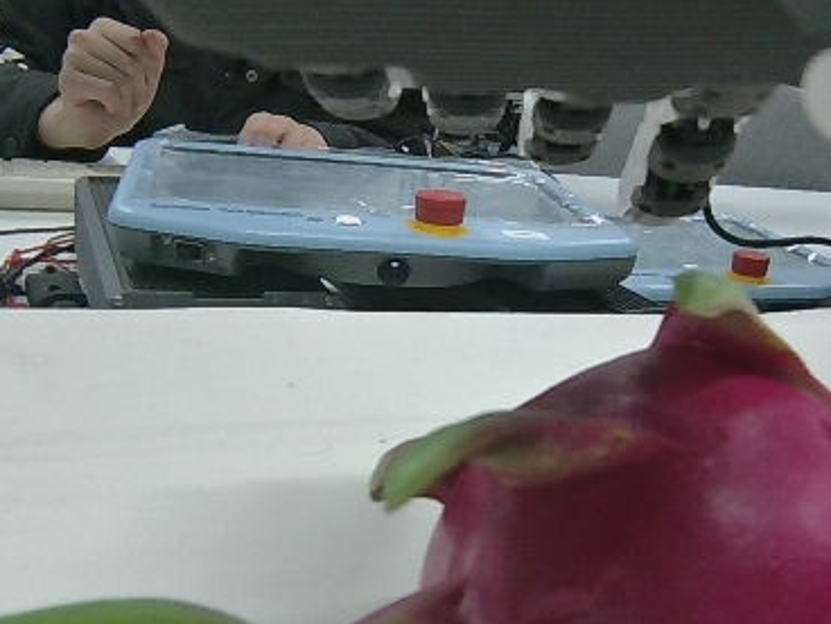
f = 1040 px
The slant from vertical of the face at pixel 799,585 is 42°.
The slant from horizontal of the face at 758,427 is 22°.
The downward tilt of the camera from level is 20°.
